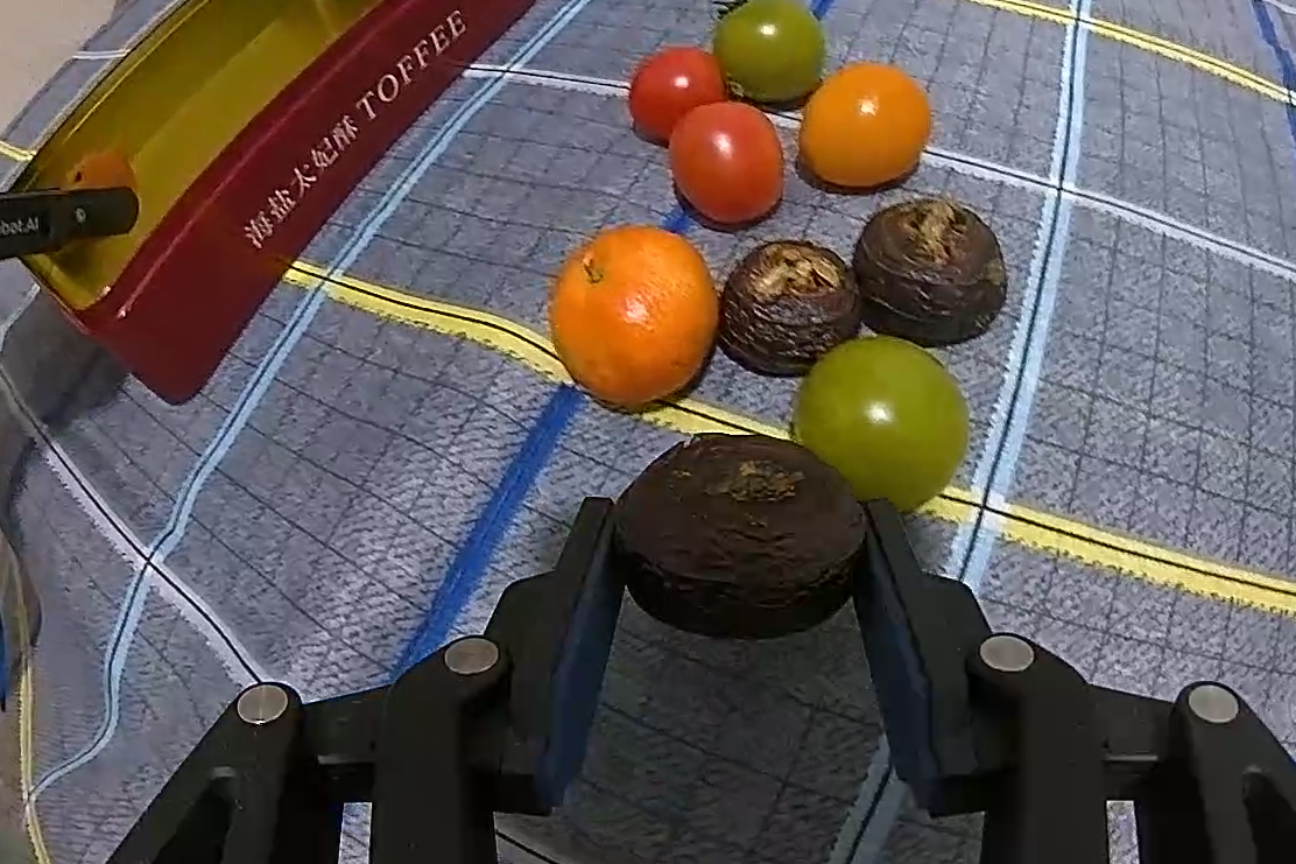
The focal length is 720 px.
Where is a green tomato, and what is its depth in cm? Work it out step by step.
Position in the image: (880, 419)
Endpoints: (820, 359), (952, 477)
Size in the image = sqrt((952 - 820)^2 + (477 - 359)^2) = 177 px
True size: about 3.6 cm
Distance = focal length * true size / size in the image = 720 * 3.6 / 177 = 14.6 cm
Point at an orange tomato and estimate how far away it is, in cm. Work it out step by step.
Position in the image: (865, 125)
Endpoints: (802, 111), (927, 146)
Size in the image = sqrt((927 - 802)^2 + (146 - 111)^2) = 130 px
True size: about 3.7 cm
Distance = focal length * true size / size in the image = 720 * 3.7 / 130 = 20.5 cm
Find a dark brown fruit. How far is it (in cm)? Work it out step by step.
Position in the image: (739, 535)
Endpoints: (620, 532), (862, 540)
Size in the image = sqrt((862 - 620)^2 + (540 - 532)^2) = 242 px
True size: about 3.7 cm
Distance = focal length * true size / size in the image = 720 * 3.7 / 242 = 11.0 cm
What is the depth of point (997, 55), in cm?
24.4
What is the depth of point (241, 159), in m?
0.179
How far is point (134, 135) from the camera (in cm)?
25.9
